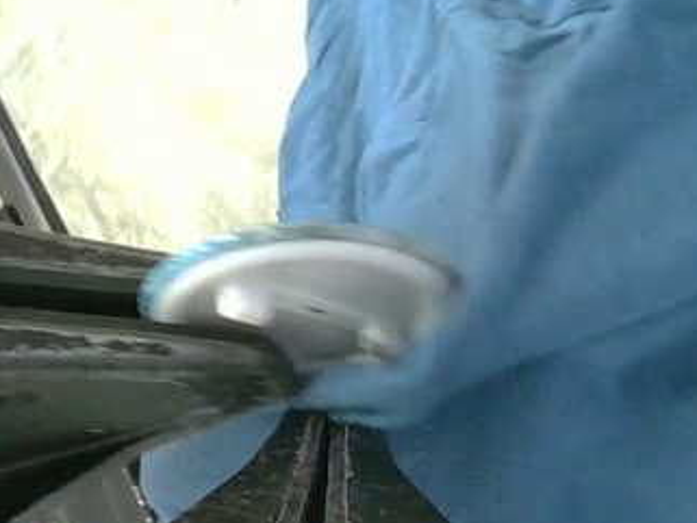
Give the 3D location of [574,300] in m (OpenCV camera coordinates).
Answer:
(0.038, 0.007, 0.144)

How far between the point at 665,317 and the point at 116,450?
0.107 metres

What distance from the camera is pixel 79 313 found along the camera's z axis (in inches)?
4.57

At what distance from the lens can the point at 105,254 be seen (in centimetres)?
11.8

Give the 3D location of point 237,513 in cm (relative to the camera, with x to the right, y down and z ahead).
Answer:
(-1.2, 2.7, 9.0)

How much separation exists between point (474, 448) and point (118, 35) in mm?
260

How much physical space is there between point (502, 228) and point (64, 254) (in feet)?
0.230

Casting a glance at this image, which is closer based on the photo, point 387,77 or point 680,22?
point 680,22

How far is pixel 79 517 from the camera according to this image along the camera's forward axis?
14.82 inches

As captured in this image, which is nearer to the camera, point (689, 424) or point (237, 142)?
point (689, 424)

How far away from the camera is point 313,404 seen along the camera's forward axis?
0.130 meters

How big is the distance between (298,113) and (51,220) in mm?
185

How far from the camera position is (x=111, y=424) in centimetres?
12.5

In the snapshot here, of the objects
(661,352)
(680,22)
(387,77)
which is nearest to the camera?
(680,22)

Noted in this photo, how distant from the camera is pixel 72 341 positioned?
11.0 cm

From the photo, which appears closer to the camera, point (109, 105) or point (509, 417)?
point (509, 417)

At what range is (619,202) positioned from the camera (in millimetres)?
145

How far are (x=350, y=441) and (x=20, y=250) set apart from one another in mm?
51

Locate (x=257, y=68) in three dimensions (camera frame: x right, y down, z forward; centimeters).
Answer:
(-3.2, -6.7, 30.2)

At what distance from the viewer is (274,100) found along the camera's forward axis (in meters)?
0.295

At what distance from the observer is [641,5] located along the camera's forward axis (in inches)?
5.67

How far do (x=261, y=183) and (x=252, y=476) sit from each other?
20.4 cm

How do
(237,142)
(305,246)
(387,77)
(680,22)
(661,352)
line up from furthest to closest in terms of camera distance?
(237,142) → (387,77) → (661,352) → (680,22) → (305,246)
